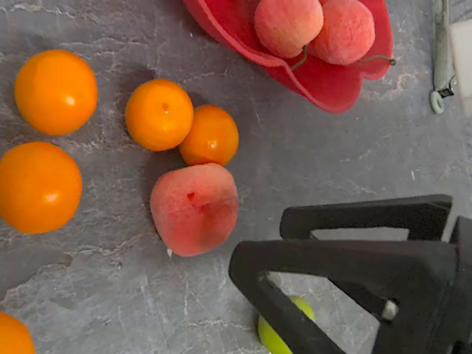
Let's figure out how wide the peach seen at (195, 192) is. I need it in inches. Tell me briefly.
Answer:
1.6 in, roughly.
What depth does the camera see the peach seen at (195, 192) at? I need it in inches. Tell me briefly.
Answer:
Roughly 8.7 in.
